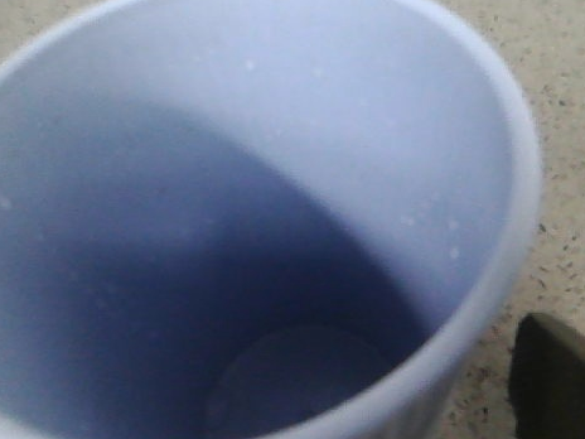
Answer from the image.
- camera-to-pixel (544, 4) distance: 25.8 cm
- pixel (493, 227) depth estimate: 8.0 cm
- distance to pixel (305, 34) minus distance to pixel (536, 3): -15.5 cm
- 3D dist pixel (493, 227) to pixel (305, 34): 4.7 cm
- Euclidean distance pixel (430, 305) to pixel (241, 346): 6.4 cm
